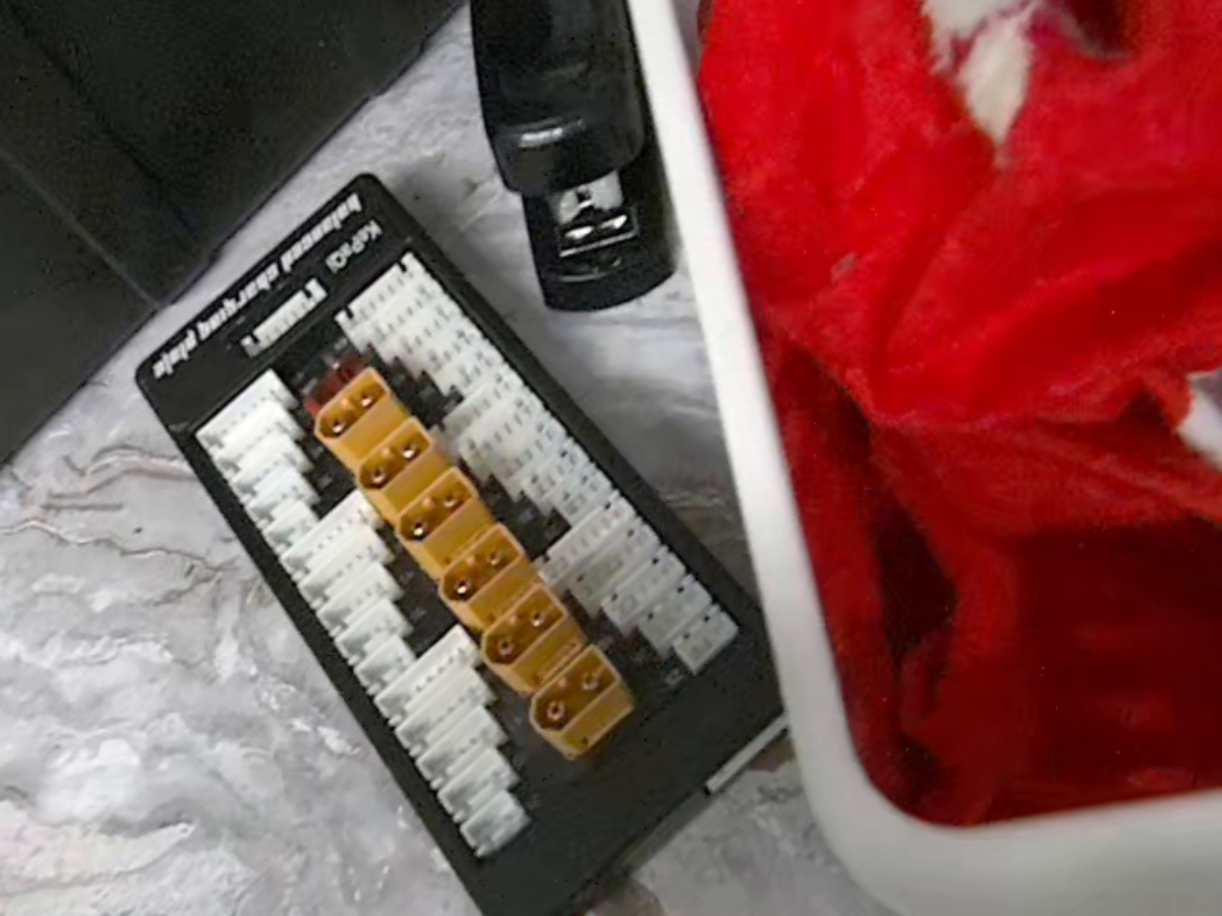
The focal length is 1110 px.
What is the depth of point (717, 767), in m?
0.18
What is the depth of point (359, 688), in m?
0.20
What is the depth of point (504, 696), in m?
0.20
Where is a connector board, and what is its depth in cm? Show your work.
Position in the image: (533, 638)
Edge pixels: (323, 667), (600, 434)
Apparent size = sqrt((600 - 323)^2 + (667 - 434)^2) = 362 px
Physical size ≈ 6.6 cm
Distance = focal length * physical size / apparent size = 1110 * 6.6 / 362 = 20.2 cm
